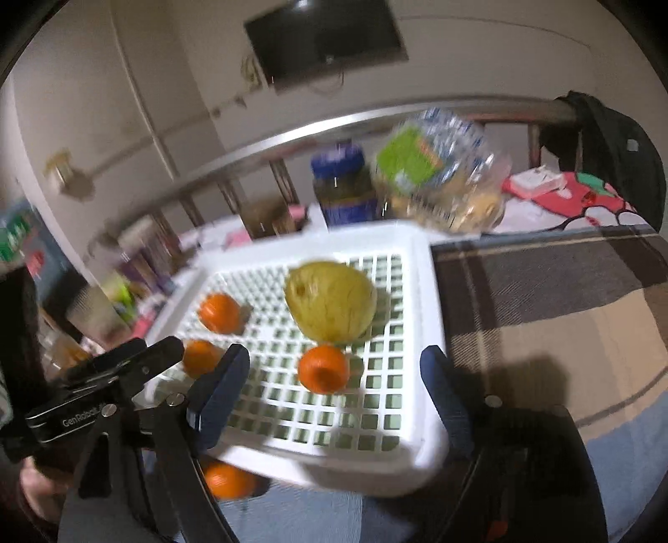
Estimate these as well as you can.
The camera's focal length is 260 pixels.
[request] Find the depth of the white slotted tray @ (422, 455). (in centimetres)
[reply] 10.9
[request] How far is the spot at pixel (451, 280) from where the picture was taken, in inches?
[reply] 9.4
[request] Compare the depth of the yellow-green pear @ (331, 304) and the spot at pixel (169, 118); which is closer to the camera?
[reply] yellow-green pear @ (331, 304)
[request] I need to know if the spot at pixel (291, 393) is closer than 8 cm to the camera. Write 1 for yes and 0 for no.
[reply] 0
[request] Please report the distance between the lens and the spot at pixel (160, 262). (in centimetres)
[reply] 40.1
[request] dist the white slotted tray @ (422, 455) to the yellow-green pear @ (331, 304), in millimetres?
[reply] 112
